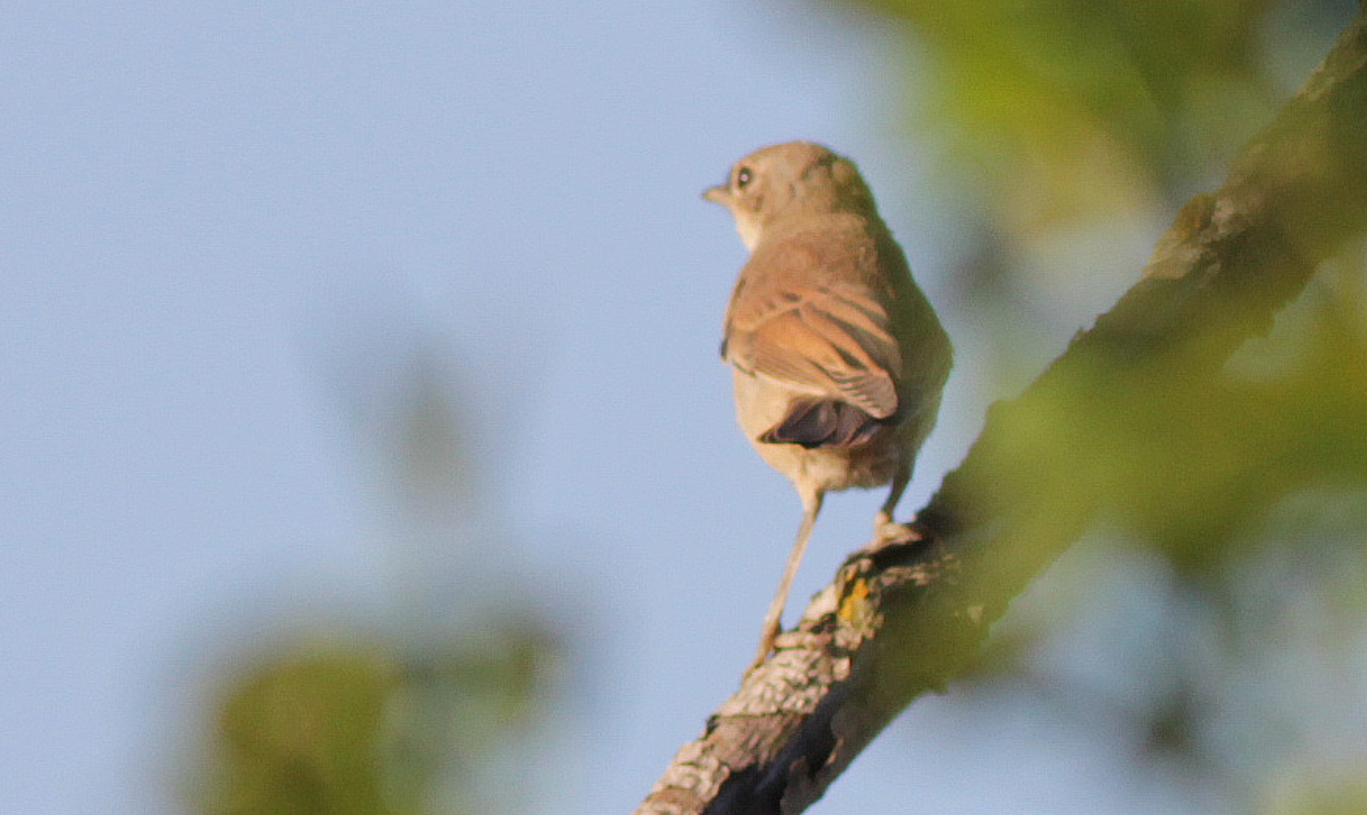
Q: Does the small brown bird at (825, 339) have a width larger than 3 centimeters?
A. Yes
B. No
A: A
